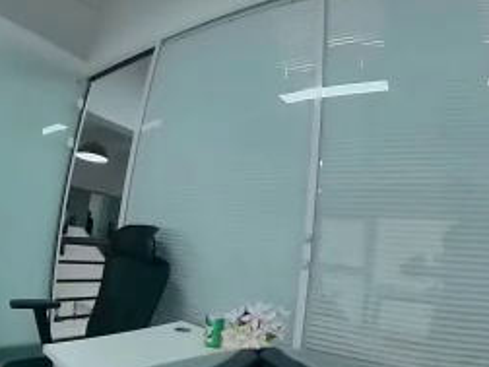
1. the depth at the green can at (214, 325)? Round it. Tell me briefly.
Approximately 38 inches.
